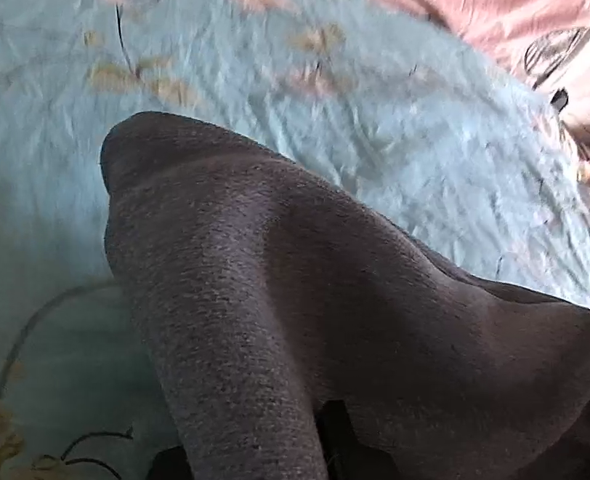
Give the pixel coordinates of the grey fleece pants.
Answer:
[282,318]

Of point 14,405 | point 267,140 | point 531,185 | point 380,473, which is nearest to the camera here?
point 380,473

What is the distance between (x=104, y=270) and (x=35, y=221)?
0.041m

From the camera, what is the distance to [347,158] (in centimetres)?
33.7

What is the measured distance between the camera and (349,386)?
116 mm

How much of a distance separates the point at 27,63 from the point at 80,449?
0.222 metres

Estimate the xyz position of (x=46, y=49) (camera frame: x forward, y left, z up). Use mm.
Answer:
(239, 156, 128)

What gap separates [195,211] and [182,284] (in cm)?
2.4

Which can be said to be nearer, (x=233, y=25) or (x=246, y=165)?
(x=246, y=165)

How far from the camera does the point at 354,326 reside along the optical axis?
0.118 metres

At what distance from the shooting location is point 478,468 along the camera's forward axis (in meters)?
0.116

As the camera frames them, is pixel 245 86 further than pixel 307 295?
Yes

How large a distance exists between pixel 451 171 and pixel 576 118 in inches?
49.82

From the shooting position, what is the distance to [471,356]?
133mm

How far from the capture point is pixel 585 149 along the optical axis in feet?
4.432

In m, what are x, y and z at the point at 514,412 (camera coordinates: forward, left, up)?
(0.126, -0.072, -0.054)

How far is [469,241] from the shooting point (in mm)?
346

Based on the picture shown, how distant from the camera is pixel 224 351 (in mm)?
86
